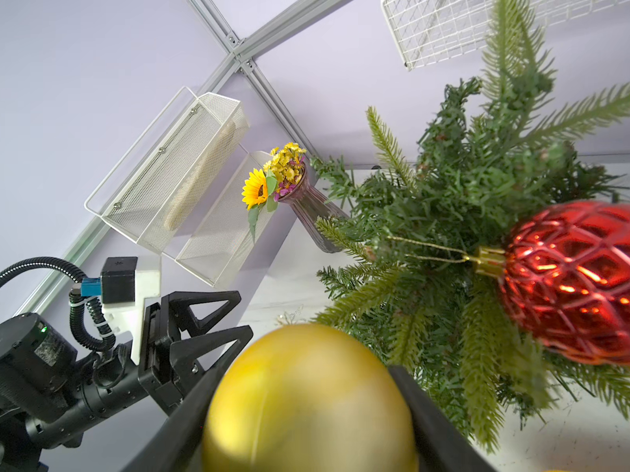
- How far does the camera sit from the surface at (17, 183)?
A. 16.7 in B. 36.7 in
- A. 16.7 in
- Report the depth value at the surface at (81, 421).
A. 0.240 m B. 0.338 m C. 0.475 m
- A. 0.240 m
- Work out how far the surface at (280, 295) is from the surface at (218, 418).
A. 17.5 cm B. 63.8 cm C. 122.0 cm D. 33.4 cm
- B. 63.8 cm
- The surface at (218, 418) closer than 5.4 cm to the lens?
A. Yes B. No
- B. No
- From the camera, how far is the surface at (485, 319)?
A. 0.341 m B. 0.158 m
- B. 0.158 m
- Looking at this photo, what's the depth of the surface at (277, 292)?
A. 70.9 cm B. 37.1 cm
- A. 70.9 cm
